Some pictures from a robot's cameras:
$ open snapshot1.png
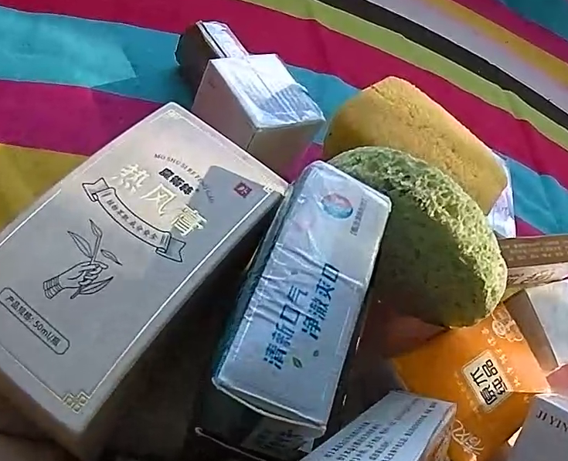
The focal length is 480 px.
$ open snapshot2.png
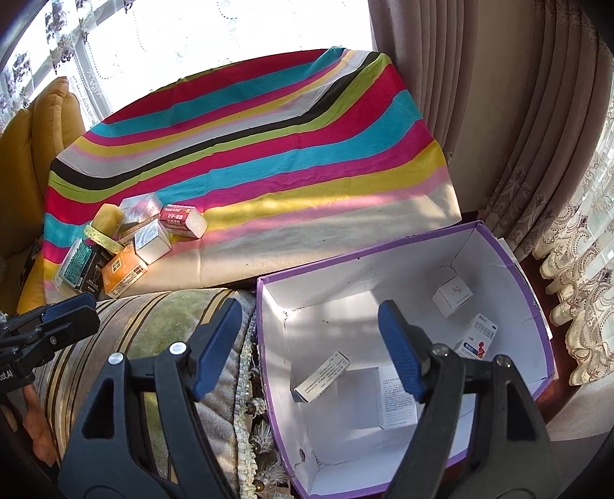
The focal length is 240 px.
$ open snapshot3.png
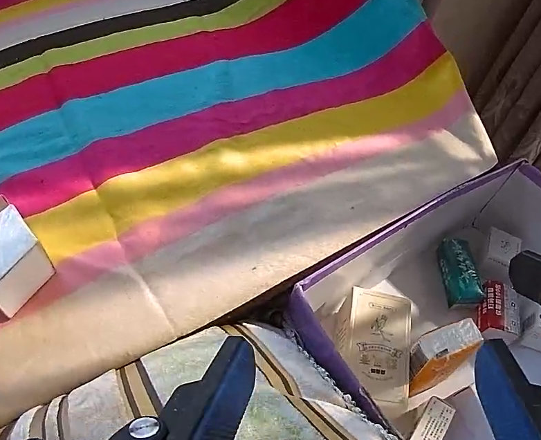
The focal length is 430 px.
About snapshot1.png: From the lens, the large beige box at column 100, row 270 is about 4 in away.
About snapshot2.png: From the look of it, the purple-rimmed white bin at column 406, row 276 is 13 in from the camera.
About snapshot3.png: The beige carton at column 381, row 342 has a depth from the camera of 12 in.
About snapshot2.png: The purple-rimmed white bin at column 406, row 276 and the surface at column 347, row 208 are 5 in apart.
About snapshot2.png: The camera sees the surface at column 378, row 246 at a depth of 10 in.
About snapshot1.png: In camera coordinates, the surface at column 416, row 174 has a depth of 5 in.
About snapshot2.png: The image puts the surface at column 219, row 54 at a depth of 20 in.
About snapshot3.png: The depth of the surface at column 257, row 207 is 11 in.
